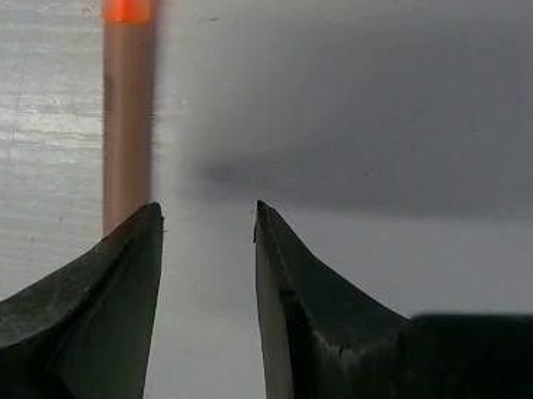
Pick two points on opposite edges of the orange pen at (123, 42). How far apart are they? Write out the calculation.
Real size ≈ 1.4 cm
Edges: (105, 42), (156, 42)
Apparent size = 156 − 105 = 51 px
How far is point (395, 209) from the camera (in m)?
0.166
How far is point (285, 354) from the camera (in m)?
0.083
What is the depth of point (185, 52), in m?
0.152
